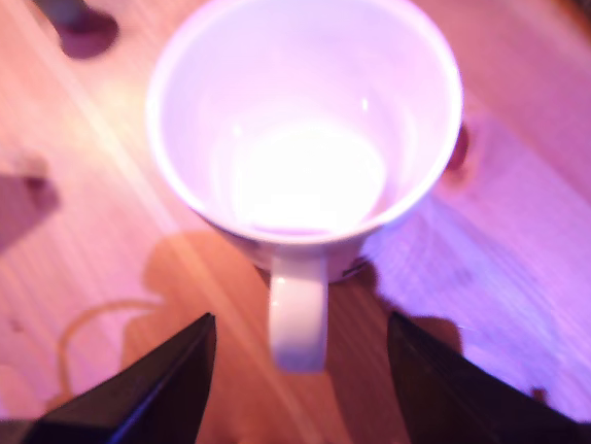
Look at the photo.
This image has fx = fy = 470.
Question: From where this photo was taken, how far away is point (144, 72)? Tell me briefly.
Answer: The range from the camera to point (144, 72) is 23.3 cm.

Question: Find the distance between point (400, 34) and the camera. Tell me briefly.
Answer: Point (400, 34) has a depth from the camera of 13.7 cm.

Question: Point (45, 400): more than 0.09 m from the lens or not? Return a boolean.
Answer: True

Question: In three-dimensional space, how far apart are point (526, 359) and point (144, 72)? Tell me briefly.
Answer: The segment joining point (526, 359) and point (144, 72) has a length of 21.2 cm.

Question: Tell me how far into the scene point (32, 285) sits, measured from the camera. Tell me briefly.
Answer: Point (32, 285) sits 19.9 cm from the camera.

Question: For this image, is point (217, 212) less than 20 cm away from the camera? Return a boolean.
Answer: True

